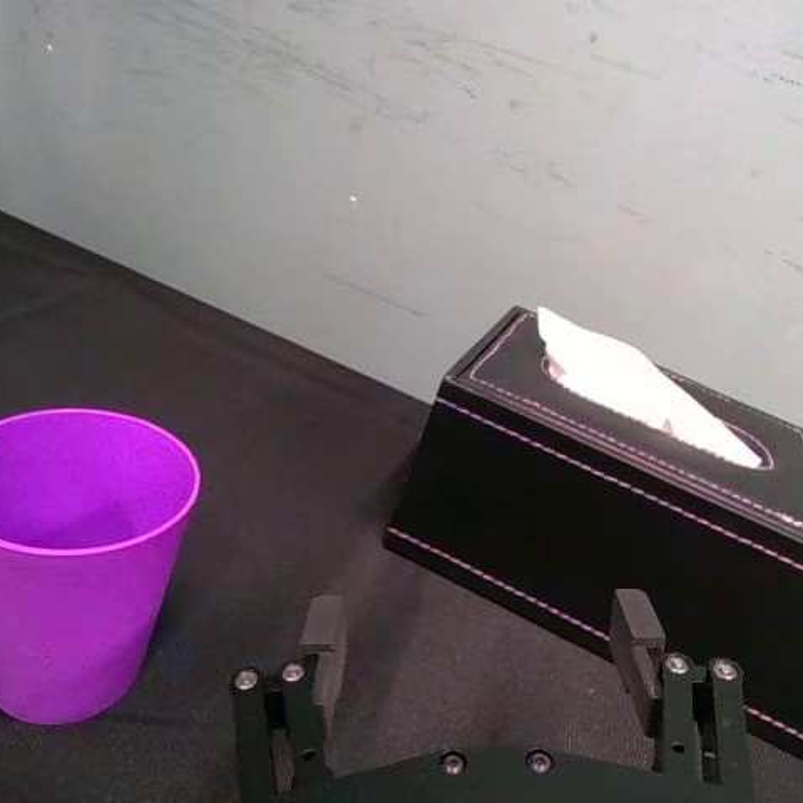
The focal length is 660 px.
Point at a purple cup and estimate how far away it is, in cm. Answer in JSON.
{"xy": [67, 502], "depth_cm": 21.3}
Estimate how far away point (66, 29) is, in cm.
71.6
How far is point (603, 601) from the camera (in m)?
0.285
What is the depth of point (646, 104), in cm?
55.8
